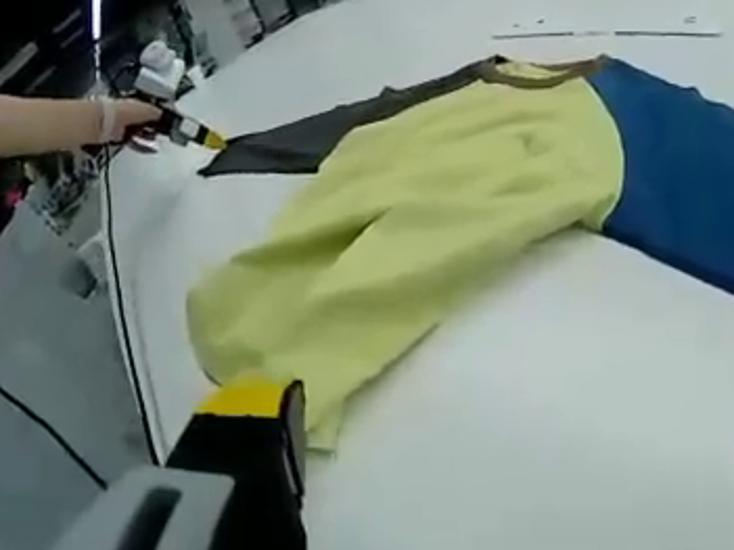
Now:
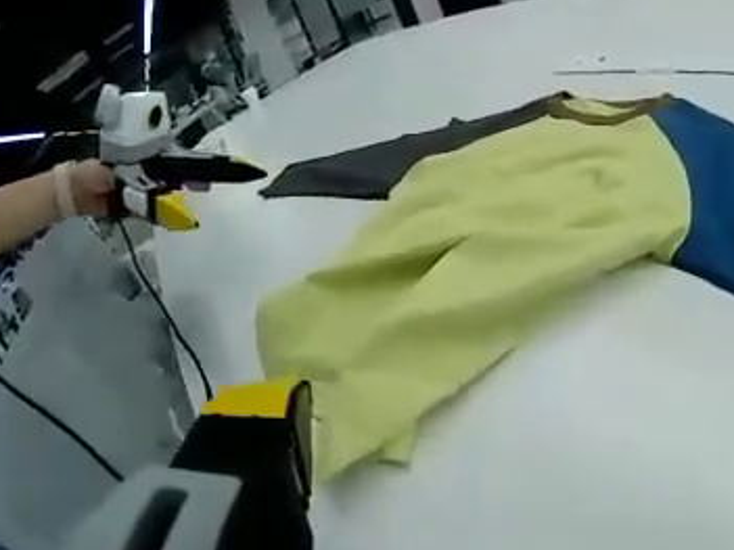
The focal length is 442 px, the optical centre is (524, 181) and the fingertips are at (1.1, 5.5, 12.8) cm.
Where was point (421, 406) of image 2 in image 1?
[346, 388]
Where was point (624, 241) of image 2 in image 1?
[552, 208]
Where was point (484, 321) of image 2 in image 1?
[408, 295]
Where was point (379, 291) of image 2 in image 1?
[304, 269]
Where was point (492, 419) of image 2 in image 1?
[422, 399]
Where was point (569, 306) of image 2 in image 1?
[495, 278]
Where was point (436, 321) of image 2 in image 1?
[360, 297]
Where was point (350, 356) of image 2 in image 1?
[276, 338]
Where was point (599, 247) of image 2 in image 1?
[526, 215]
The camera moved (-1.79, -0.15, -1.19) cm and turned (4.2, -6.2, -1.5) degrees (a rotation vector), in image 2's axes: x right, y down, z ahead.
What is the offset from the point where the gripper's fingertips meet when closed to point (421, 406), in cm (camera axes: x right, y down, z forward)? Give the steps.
Match in image 1: (346, 388)
Lens distortion: too large to triangulate
Depth ~ 20.2 cm
Right of the camera ~ -5.3 cm
Down from the camera ~ 11.6 cm
From the fingertips = (right, down, depth) - fingertips = (-5.3, 11.6, 20.2) - (1.1, 5.5, 12.8) = (-6.4, 6.1, 7.4) cm
Would the fingertips close on that exact spot? no
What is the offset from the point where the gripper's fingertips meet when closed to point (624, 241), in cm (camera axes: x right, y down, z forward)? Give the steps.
Match in image 1: (552, 208)
Lens distortion: too large to triangulate
Depth ~ 24.9 cm
Right of the camera ~ 5.8 cm
Down from the camera ~ 3.5 cm
From the fingertips = (right, down, depth) - fingertips = (5.8, 3.5, 24.9) - (1.1, 5.5, 12.8) = (4.7, -2.0, 12.1) cm
Would the fingertips close on that exact spot? no
